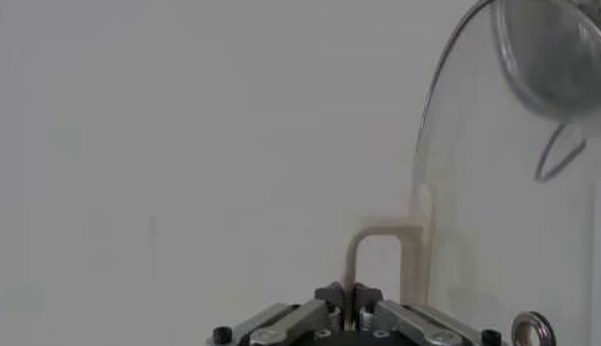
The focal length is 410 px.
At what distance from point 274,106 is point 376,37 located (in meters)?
0.163

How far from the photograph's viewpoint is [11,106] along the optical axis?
1.940 feet

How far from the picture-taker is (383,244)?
54.5cm

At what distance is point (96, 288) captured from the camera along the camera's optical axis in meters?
0.585

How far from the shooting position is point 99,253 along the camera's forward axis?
1.917ft

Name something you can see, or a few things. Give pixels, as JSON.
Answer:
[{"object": "small metal vent ring", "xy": [532, 339]}]

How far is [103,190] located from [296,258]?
0.943ft

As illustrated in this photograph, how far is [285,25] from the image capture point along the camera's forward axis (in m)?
0.557

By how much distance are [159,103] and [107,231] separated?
19.3 cm

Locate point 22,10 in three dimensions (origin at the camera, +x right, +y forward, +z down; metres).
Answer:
(-0.379, 0.587, -0.221)

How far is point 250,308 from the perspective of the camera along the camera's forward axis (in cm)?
56.1

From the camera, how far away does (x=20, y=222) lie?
0.593 metres

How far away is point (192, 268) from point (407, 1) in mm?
463

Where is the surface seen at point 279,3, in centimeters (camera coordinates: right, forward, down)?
(-2.7, 55.8, -22.5)

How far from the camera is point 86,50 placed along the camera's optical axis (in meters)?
0.583
